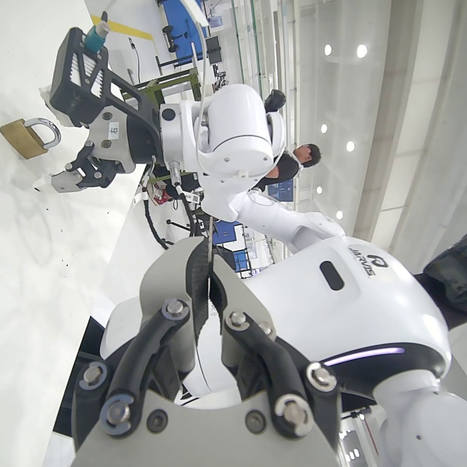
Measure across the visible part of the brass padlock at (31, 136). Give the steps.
Actual size ≈ 4.1 cm
Endpoints: (25, 120), (38, 155)
Apparent size = sqrt((38 - 25)^2 + (155 - 120)^2) = 37 px
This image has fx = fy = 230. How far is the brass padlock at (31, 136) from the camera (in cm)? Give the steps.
Distance from the camera = focal length * actual size / apparent size = 230 * 4.1 / 37 = 25.5 cm
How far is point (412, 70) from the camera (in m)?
3.04
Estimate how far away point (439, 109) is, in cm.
327.1
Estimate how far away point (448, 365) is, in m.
0.34
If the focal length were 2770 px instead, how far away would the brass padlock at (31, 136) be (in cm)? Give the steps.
Distance from the camera = focal length * actual size / apparent size = 2770 * 4.1 / 37 = 306.9 cm
